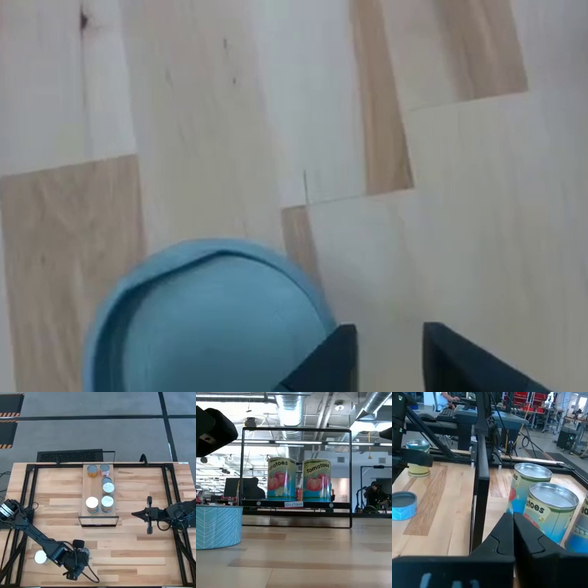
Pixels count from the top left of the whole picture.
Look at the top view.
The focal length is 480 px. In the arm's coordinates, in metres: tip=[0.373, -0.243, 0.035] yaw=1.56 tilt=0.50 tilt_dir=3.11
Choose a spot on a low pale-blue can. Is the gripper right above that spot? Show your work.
Low pale-blue can: at (197, 343)
Spot straight below the gripper: (379, 344)
Offset right in the image: about -0.047 m
Offset up in the image: about 0.000 m
Image right, in the arm's axes = (cos(yaw), sin(yaw)) = (cos(1.56), sin(1.56)) = (0.011, 1.000)
Image up, in the arm's axes = (-sin(yaw), cos(yaw)) = (-1.000, 0.011)
Move = offset right * image right + offset up * image up = -0.047 * (0.011, 1.000) + 0.000 * (-1.000, 0.011) = (-0.001, -0.047) m
New position = tip + move = (0.373, -0.243) + (-0.001, -0.047) = (0.372, -0.290) m
Length of the move = sqrt((-0.001)^2 + (-0.047)^2) = 0.047 m
Lined up (within 0.02 m)? 0.047 >= 0.02, so no
